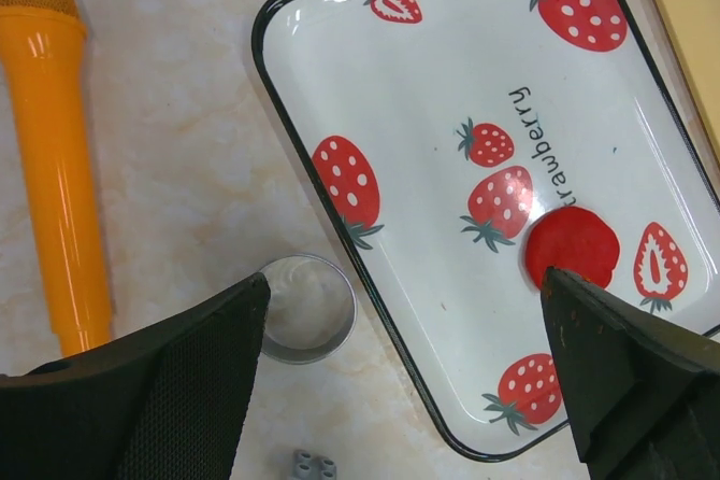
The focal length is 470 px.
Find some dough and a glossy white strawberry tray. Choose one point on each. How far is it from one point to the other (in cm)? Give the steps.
Dough: at (573, 246), depth: about 33.4 cm
Glossy white strawberry tray: at (432, 61), depth: about 33.5 cm
Gap across the image: about 16.8 cm
Depth gap = 33.5 - 33.4 = 0.1 cm
Total distance = sqrt(gap across the image^2 + depth gap^2) = sqrt(16.8^2 + 0.1^2) = 16.8 cm
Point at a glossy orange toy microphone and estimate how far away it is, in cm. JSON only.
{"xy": [49, 168], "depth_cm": 26.8}
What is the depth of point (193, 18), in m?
0.315
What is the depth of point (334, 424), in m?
0.319
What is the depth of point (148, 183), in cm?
30.7
